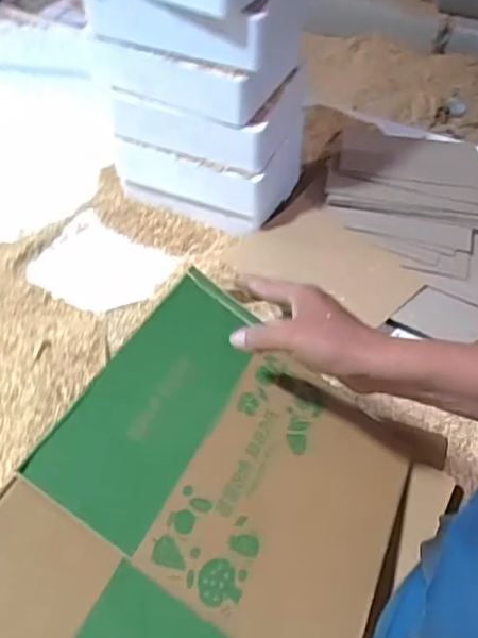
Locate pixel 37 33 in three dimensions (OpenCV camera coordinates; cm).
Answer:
(-44.7, -63.4, 134.7)

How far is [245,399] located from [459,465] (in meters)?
0.356

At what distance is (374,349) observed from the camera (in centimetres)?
45.2

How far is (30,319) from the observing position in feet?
2.749

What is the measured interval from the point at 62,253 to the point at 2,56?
0.643 meters

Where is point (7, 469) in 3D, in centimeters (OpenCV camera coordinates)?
(-26.7, 17.3, 70.8)

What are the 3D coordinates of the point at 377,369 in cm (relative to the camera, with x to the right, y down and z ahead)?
(10.2, 3.7, 45.0)

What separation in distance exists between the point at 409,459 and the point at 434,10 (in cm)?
238.4

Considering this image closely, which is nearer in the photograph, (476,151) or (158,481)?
(158,481)

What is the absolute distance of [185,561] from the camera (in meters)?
0.424

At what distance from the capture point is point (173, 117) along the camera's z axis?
804 mm

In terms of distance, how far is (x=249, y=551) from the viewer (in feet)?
1.485

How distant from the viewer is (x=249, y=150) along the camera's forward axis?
0.807 metres

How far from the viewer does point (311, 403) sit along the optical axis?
55.5cm

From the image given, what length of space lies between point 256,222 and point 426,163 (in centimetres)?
33.6

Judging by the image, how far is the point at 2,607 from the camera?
356 millimetres

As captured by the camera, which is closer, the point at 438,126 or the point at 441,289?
the point at 441,289

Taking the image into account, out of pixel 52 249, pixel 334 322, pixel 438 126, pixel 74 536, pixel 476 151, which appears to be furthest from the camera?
pixel 438 126

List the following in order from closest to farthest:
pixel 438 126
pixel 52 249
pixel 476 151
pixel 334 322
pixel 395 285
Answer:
pixel 334 322, pixel 395 285, pixel 52 249, pixel 476 151, pixel 438 126

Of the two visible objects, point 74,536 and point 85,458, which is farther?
point 85,458

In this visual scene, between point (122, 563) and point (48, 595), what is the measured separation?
49mm

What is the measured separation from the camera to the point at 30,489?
39.2 cm

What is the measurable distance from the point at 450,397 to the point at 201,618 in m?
0.232
